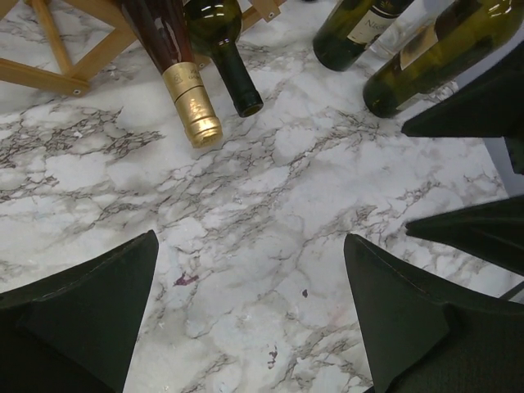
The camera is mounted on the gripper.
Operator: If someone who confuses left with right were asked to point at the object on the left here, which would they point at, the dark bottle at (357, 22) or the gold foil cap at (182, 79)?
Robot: the dark bottle
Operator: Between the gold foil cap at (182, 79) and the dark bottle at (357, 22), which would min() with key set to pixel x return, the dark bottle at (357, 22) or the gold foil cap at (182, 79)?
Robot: the gold foil cap
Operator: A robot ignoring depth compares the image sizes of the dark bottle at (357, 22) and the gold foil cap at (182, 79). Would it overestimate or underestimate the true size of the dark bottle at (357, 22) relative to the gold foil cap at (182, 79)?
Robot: underestimate
